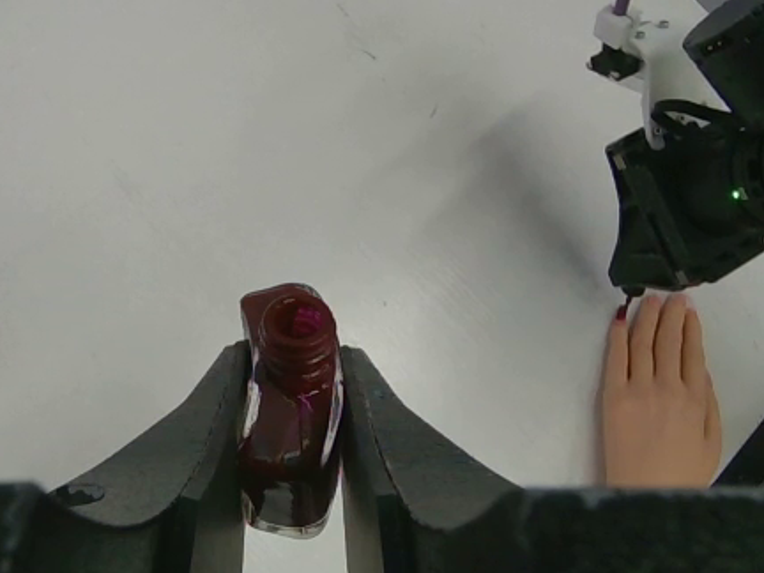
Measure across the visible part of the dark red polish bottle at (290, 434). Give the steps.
Physical size ≈ 4.5 cm
Edges: (289, 534), (292, 285)
Apparent size = √((292 - 289)² + (534 - 285)²) = 249 px
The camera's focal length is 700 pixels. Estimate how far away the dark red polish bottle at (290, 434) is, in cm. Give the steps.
Distance = focal length · physical size / apparent size = 700 · 4.5 / 249 = 12.7 cm
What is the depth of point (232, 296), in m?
0.478
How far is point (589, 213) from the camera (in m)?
0.543
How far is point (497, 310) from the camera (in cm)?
50.9
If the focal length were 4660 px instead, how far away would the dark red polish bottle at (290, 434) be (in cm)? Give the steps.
Distance = focal length · physical size / apparent size = 4660 · 4.5 / 249 = 84.2 cm
